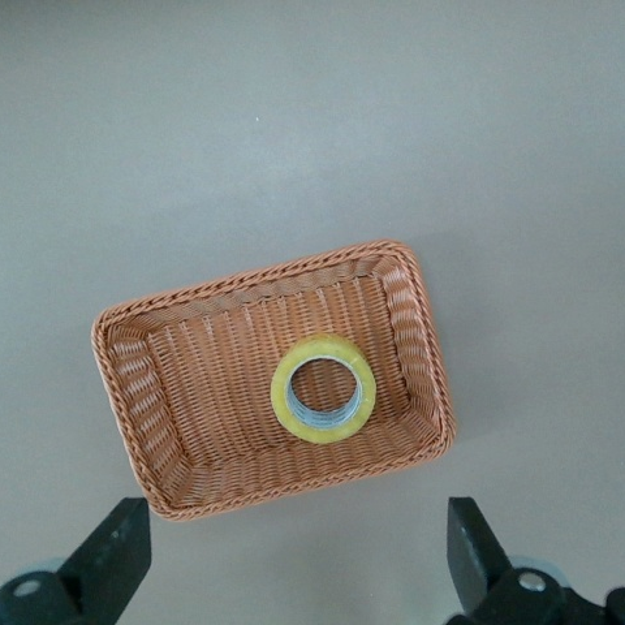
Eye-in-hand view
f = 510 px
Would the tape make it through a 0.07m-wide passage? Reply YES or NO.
NO

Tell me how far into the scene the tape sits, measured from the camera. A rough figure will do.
0.55m

